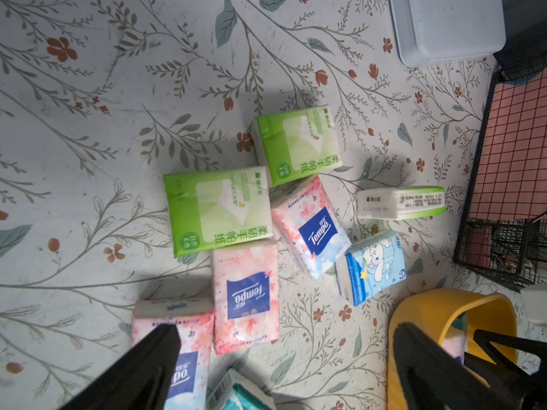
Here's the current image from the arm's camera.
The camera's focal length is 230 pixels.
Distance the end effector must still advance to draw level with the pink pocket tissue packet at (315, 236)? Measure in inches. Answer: Roughly 4.1 inches.
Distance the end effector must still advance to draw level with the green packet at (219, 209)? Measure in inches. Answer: Roughly 3.2 inches.
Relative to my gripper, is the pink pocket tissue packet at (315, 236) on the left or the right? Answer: That's right.
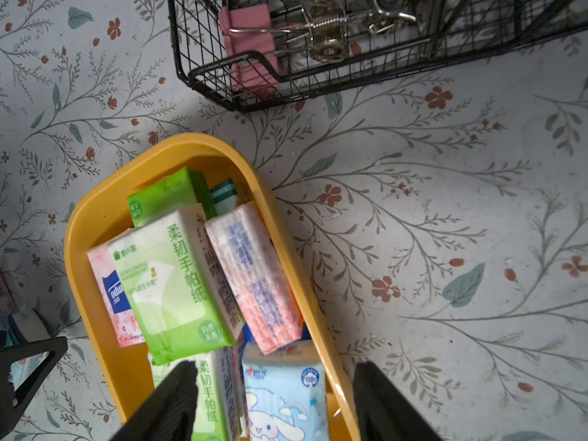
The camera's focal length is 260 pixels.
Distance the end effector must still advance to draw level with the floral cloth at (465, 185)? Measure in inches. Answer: Roughly 4.2 inches.
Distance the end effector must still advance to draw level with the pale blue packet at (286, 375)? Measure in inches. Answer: Roughly 1.6 inches.
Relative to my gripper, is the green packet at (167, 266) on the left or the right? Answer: That's left.
